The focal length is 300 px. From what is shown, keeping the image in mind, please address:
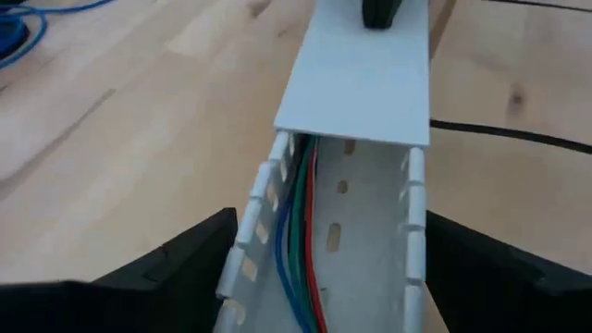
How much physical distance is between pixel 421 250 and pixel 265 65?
16.1 centimetres

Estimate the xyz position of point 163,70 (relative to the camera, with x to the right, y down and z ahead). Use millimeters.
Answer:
(-94, -69, 206)

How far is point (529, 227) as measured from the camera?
12.8 centimetres

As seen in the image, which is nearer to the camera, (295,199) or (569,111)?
(295,199)

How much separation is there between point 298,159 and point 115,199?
97 mm

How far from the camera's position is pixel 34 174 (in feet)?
0.536

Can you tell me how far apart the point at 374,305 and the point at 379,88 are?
0.278 ft

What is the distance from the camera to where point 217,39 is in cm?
22.2

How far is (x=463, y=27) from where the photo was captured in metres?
0.206

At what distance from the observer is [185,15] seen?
24.4cm

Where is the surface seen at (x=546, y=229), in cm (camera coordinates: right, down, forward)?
(10.6, 2.6, 12.7)

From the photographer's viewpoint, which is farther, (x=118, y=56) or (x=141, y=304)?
(x=118, y=56)

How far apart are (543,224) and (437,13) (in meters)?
0.165

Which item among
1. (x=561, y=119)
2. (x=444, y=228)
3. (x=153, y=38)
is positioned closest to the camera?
(x=444, y=228)

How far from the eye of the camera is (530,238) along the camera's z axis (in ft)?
0.410

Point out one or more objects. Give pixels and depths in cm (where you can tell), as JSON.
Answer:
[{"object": "cables", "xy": [303, 230]}, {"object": "duct", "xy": [347, 230], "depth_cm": 13.1}]

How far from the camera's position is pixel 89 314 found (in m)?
0.039

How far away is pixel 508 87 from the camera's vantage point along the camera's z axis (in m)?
0.173
